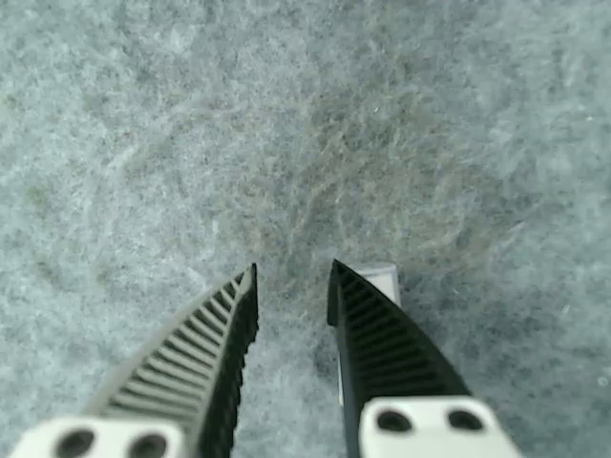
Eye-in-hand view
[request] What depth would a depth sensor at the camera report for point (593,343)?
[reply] 5.0 in
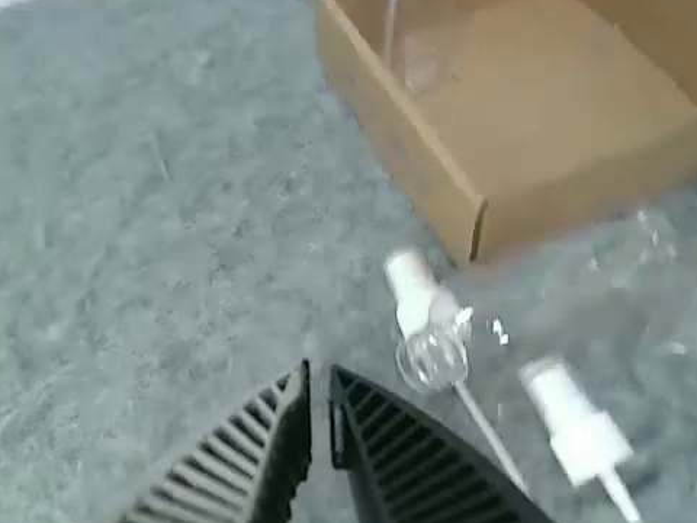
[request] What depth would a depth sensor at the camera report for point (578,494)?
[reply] 8.4 in
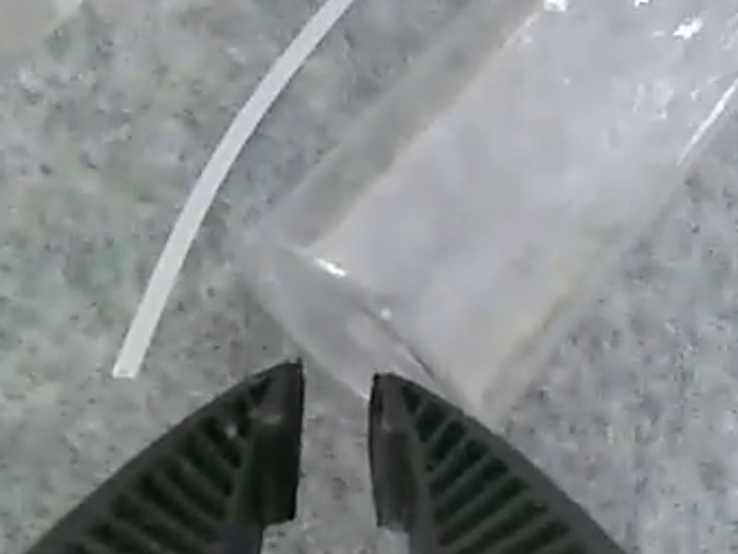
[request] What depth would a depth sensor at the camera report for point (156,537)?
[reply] 3.9 in
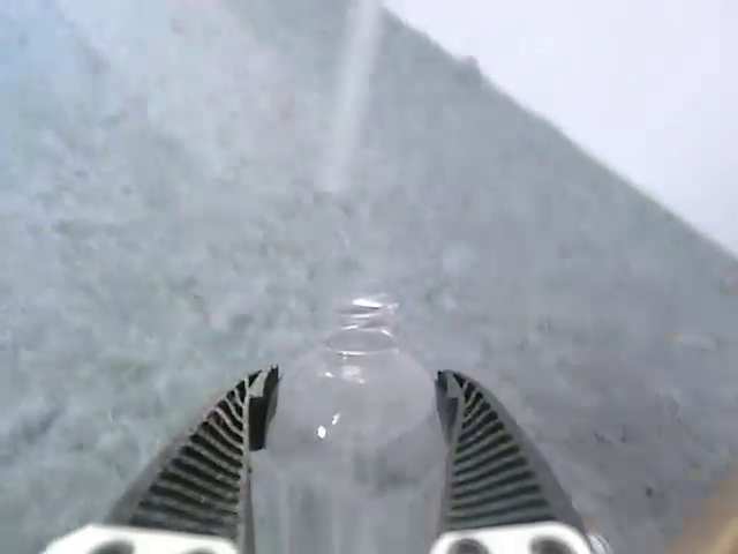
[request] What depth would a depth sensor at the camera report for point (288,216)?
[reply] 12.5 in
